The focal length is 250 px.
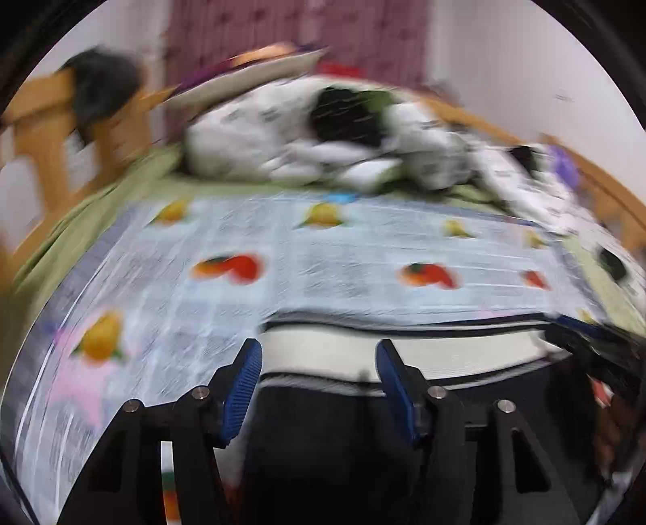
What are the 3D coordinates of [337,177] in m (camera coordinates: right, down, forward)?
(0.035, -0.197, 0.449)

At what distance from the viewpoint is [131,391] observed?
0.491 ft

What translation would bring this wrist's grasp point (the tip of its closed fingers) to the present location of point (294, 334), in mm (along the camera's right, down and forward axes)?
(-15, -2, 20)

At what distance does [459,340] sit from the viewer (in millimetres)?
152

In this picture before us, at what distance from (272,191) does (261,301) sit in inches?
10.60

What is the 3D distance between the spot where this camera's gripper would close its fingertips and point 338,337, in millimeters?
24

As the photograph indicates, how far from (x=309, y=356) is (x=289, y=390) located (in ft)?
0.078

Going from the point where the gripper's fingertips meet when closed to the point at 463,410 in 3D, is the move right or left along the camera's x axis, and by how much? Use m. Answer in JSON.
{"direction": "right", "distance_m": 0.047}

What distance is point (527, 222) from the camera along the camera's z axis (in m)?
0.454

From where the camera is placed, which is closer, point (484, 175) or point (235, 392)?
point (235, 392)

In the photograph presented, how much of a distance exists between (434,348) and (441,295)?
14.4 cm

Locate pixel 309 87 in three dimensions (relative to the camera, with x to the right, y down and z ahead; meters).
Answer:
(-0.020, -0.391, 0.392)

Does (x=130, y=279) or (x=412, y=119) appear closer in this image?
(x=130, y=279)

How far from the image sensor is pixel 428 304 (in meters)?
0.258

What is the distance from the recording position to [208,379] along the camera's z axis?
0.570 feet

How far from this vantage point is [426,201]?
45.4 centimetres

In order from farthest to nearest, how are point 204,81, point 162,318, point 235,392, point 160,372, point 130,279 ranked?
1. point 204,81
2. point 130,279
3. point 162,318
4. point 160,372
5. point 235,392

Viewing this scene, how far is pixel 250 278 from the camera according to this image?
26.2 centimetres

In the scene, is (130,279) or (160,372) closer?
(160,372)

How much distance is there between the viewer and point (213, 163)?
44.2 centimetres

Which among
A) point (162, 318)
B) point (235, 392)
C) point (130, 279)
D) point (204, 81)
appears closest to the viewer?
point (235, 392)

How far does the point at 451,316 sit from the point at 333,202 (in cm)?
26.0

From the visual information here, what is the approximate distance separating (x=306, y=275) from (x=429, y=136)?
14.45 inches

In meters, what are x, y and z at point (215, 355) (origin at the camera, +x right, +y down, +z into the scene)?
(-0.088, 0.063, 0.191)

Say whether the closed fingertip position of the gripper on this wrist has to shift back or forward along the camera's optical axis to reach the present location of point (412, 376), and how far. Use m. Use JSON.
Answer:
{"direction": "back", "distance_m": 0.045}

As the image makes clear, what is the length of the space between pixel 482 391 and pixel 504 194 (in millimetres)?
636

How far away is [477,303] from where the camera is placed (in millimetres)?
264
